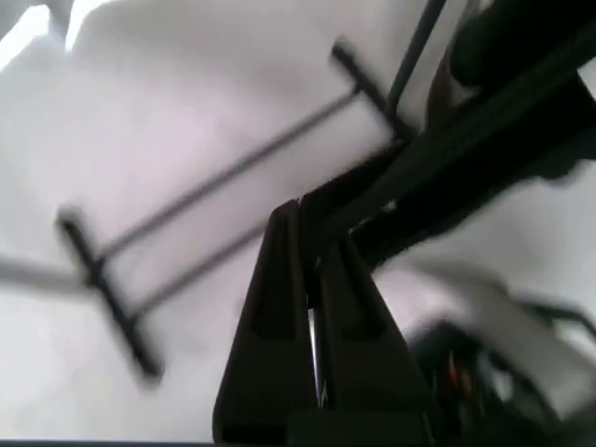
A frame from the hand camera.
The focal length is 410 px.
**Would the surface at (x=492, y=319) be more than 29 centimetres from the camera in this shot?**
yes

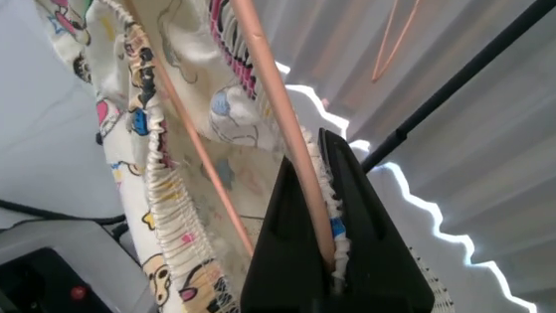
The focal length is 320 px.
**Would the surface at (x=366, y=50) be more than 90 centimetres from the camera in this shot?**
yes

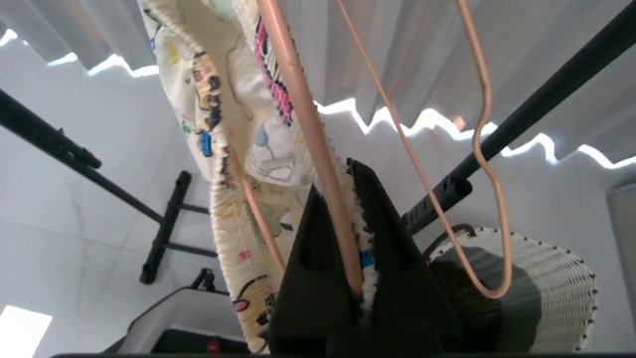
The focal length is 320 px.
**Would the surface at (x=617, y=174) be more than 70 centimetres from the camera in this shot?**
yes

